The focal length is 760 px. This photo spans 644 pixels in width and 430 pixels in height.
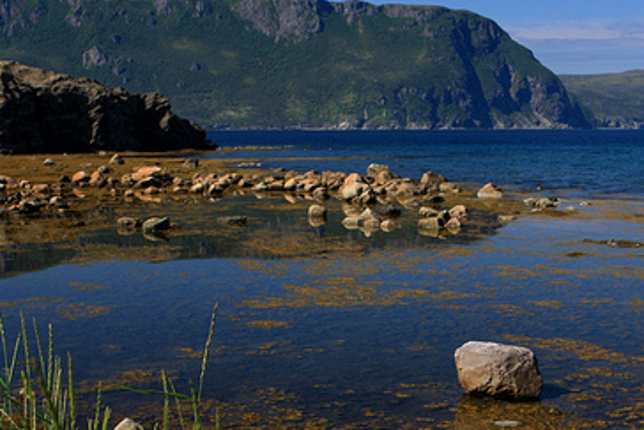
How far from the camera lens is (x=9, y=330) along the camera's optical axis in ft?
31.8

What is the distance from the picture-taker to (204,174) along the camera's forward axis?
36.8m

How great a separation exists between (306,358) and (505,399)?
237 centimetres

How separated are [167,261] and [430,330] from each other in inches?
279

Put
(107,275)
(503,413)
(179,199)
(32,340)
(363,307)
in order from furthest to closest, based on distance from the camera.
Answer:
(179,199)
(107,275)
(363,307)
(32,340)
(503,413)

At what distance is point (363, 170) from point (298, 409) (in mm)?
41057

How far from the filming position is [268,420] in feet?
21.9

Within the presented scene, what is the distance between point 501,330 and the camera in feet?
31.7

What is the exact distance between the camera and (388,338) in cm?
926

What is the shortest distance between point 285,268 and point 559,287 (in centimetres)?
505

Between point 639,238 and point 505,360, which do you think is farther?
point 639,238

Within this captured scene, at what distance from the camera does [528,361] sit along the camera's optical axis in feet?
23.3

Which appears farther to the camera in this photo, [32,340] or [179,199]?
[179,199]

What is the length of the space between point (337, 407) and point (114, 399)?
2.15 meters

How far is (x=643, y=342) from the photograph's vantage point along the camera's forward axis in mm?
9009

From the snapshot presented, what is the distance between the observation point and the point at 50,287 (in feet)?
40.9

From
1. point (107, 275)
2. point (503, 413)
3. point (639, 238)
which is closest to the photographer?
point (503, 413)

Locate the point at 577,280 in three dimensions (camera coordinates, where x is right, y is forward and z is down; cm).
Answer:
(436, 1277, 112)

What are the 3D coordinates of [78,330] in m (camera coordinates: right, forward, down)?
(-3.11, 9.65, 1.47)

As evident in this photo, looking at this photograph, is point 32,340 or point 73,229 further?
point 73,229

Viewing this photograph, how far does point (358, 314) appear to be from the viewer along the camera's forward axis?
1050 cm

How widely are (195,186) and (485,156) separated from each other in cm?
4437

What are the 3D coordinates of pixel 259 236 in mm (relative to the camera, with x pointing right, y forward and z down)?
(-1563, 18934, 543)
